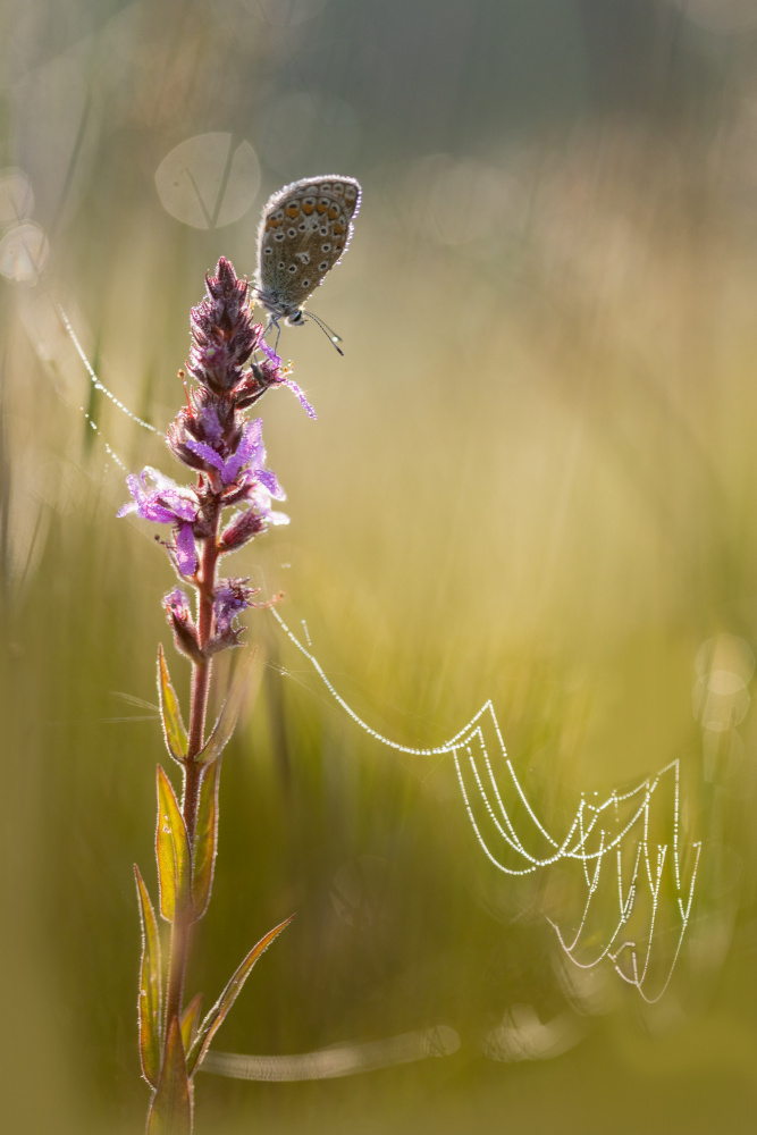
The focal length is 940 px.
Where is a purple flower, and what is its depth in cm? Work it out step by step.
Location: (223, 331)
Edges: (217, 393), (228, 261)
Span in pixels = √((228 − 217)² + (393 − 261)²) = 132 px
Physical span ≈ 1.2 cm
Depth = focal length × physical span / span in pixels = 940 × 1.2 / 132 = 8.5 cm
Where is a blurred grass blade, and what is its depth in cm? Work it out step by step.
Location: (336, 1057)
Edges: (202, 1070), (459, 1043)
Span in pixels = √((459 − 202)² + (1070 − 1043)²) = 258 px
Physical span ≈ 2.8 cm
Depth = focal length × physical span / span in pixels = 940 × 2.8 / 258 = 10.2 cm
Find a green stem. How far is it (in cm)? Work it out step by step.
Location: (191, 765)
Edges: (163, 1056), (218, 502)
Span in pixels = √((218 − 163)² + (1056 − 502)²) = 557 px
Physical span ≈ 4.8 cm
Depth = focal length × physical span / span in pixels = 940 × 4.8 / 557 = 8.1 cm
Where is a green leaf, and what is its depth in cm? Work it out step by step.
Location: (150, 989)
Edges: (136, 866), (152, 1086)
Span in pixels = √((152 − 136)² + (1086 − 866)²) = 221 px
Physical span ≈ 1.9 cm
Depth = focal length × physical span / span in pixels = 940 × 1.9 / 221 = 8.1 cm
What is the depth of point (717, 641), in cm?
13.7
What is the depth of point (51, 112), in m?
0.130
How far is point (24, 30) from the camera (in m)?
0.133
